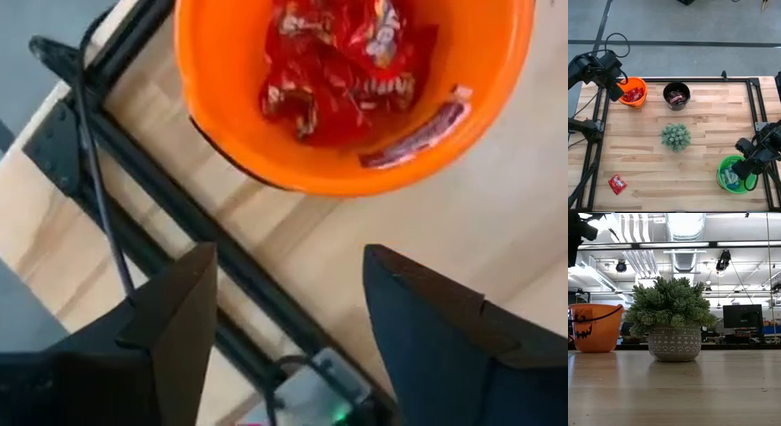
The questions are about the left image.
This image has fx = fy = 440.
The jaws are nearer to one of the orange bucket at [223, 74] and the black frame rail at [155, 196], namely the orange bucket.
